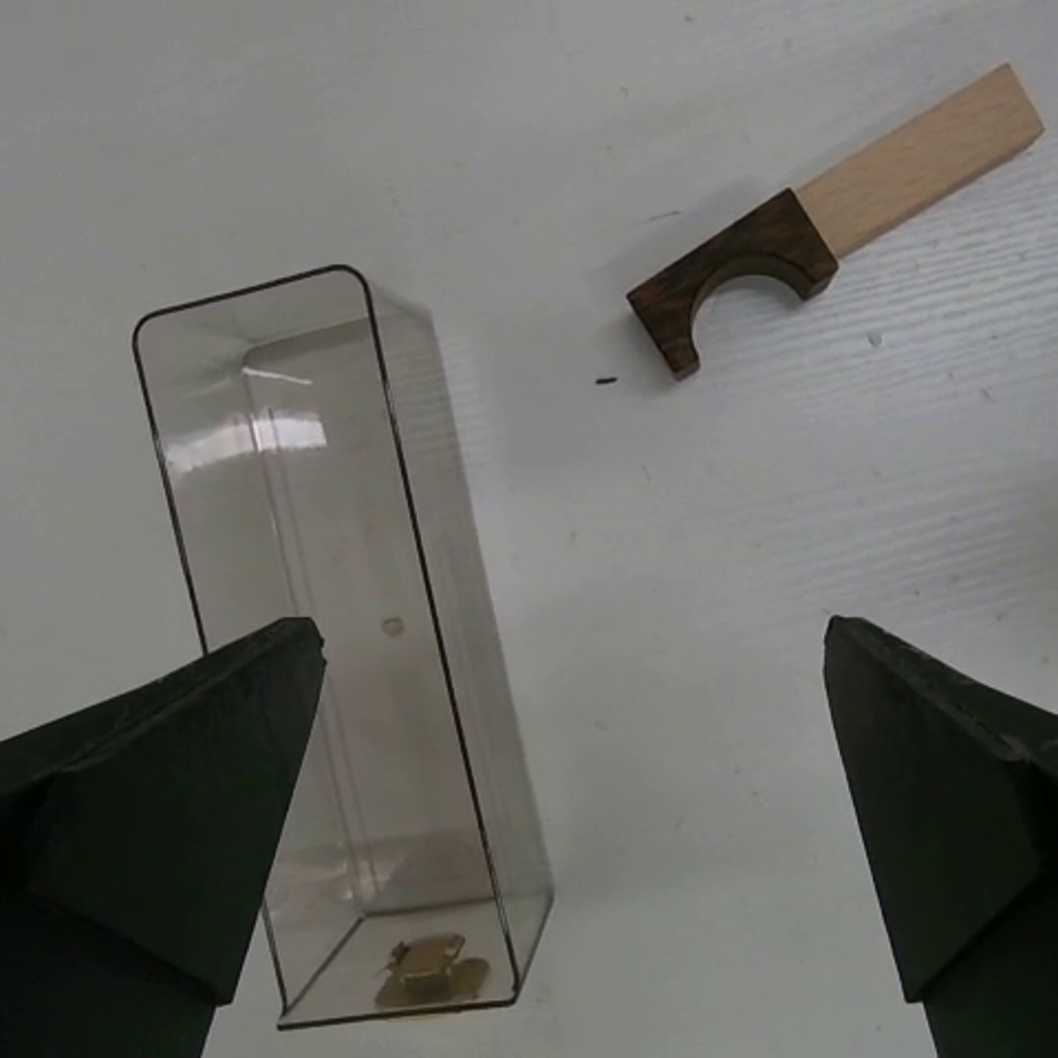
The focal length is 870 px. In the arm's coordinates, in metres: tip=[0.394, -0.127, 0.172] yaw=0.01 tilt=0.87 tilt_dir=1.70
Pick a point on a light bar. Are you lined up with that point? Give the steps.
Light bar: at (924, 159)
Where the gripper would land if lowered straight down: (644, 575)
Offset right in the image ≈ 0.091 m
Offset up in the image ≈ 0.132 m
Image right, in the arm's axes = (cos(yaw), sin(yaw)) = (cos(0.01), sin(0.01)) = (1.000, 0.010)
Image up, in the arm's axes = (-sin(yaw), cos(yaw)) = (-0.010, 1.000)
Move = offset right * image right + offset up * image up = 0.091 * (1.000, 0.010) + 0.132 * (-0.010, 1.000) = (0.090, 0.133) m
Goal = tip + move = (0.394, -0.127) + (0.090, 0.133) = (0.484, 0.006) m
Distance to move = sqrt(0.090^2 + 0.133^2) = 0.161 m
Lined up (within 0.02 m)? 0.161 >= 0.02, so no
